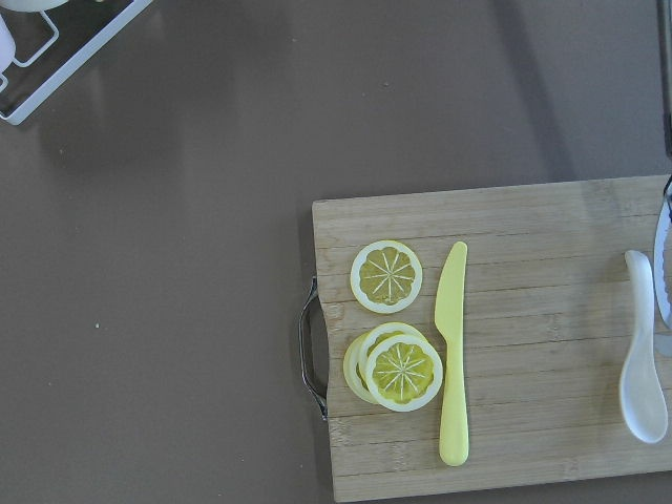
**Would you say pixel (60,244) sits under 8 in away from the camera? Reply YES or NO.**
NO

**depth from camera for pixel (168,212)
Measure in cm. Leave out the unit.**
41.2

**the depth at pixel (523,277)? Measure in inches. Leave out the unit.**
15.7

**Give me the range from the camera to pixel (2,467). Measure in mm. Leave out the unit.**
384

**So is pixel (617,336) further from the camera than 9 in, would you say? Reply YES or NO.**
YES

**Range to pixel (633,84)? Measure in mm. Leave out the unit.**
436

